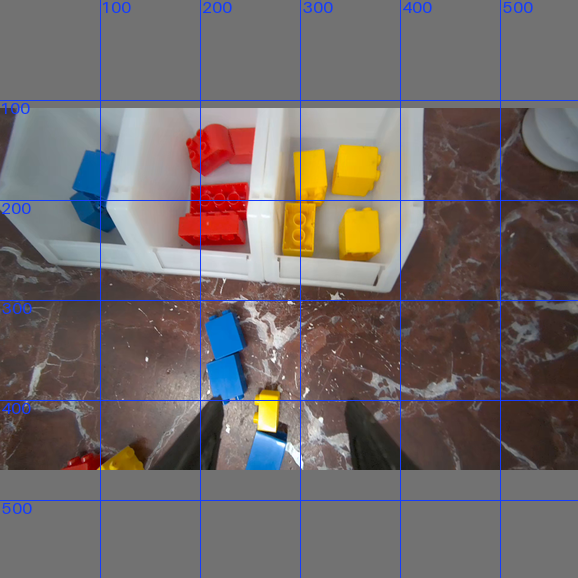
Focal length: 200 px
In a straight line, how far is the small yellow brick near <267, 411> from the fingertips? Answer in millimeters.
125 mm

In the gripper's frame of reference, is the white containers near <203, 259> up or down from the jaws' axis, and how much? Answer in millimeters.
23 mm up

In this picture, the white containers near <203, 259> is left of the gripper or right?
left

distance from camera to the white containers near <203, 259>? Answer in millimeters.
198 mm

